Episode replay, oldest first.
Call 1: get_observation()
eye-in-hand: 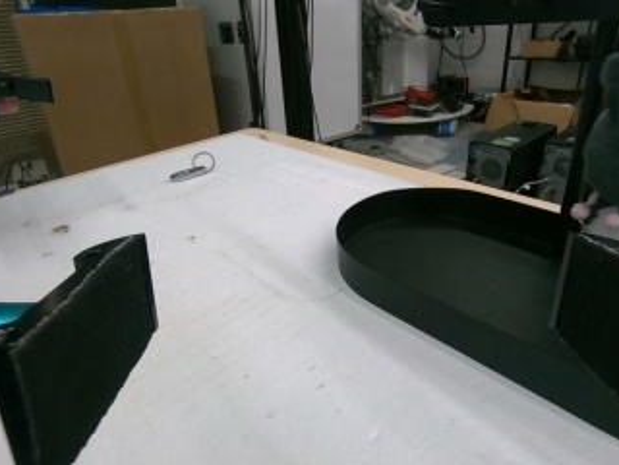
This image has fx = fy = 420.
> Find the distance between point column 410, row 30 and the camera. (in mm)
Maybe 2583 mm.
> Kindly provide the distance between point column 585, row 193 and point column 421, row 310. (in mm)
Around 152 mm.
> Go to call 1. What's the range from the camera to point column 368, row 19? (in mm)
Close to 2730 mm.
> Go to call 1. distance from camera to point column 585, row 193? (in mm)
About 297 mm from the camera.
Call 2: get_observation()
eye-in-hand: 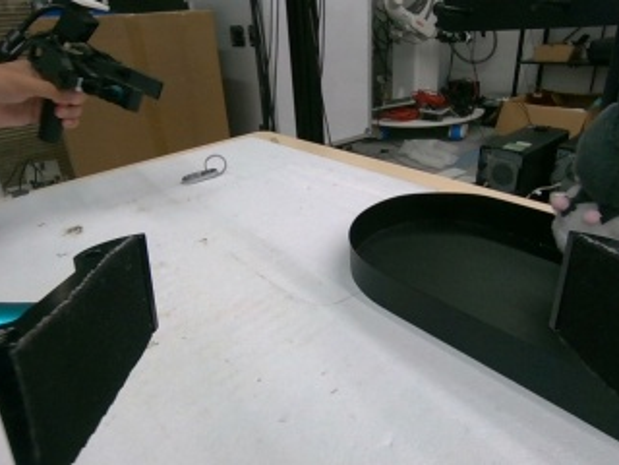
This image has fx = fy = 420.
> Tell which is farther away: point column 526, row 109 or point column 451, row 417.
It's point column 526, row 109.
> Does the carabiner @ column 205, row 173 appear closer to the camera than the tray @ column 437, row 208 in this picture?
nope
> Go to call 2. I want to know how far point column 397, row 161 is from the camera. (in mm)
2545 mm or so.
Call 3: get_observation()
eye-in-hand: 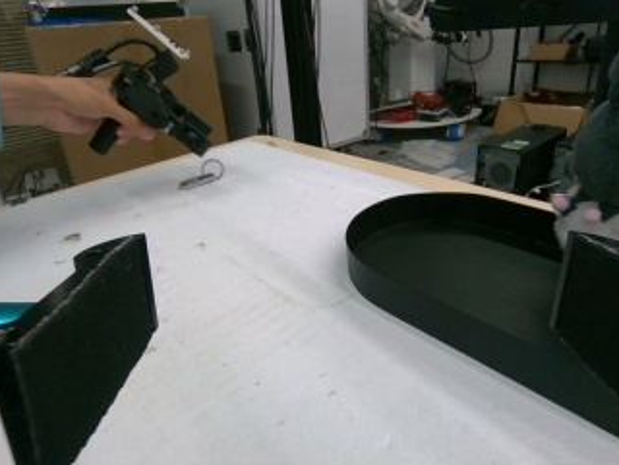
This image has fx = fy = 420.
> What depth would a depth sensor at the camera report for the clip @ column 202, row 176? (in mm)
Its depth is about 574 mm.
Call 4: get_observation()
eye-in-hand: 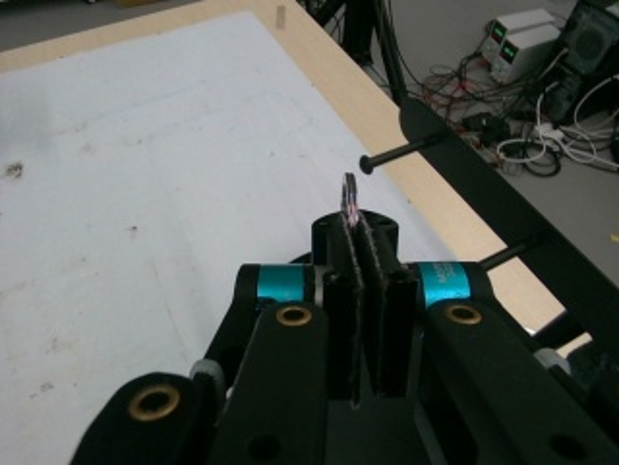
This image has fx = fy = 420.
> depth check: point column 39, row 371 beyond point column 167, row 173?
nope
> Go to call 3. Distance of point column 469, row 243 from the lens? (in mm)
I'd say 364 mm.
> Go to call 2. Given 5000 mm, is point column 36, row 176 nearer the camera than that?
yep
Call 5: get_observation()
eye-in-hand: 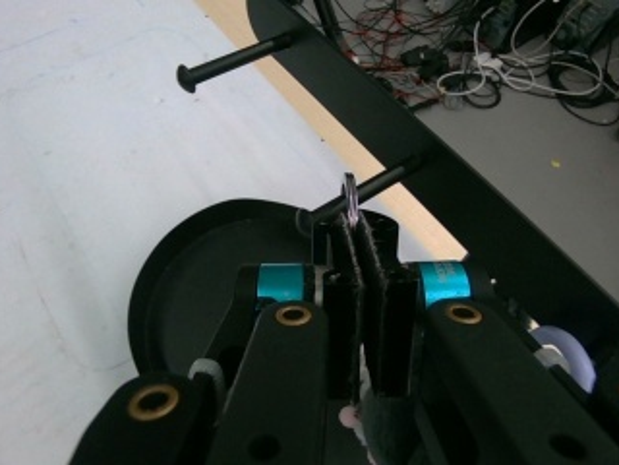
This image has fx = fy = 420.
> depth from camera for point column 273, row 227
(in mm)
312 mm from the camera.
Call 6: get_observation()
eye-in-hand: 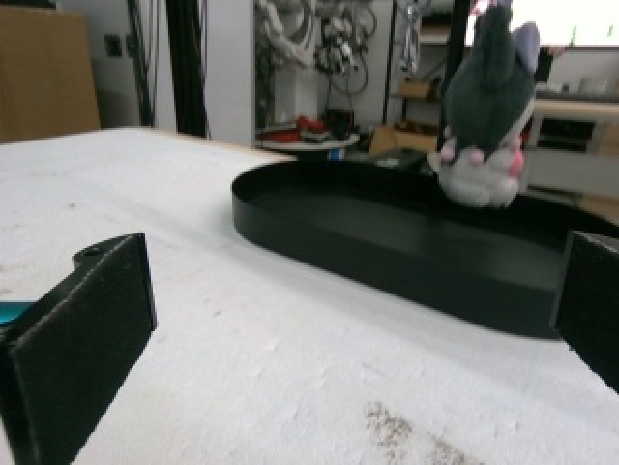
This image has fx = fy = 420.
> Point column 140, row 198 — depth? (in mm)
Depth: 392 mm.
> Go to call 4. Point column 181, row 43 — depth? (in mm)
About 553 mm.
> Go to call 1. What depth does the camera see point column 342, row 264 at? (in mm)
I'd say 314 mm.
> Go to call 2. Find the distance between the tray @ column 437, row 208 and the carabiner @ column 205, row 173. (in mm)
roughly 323 mm
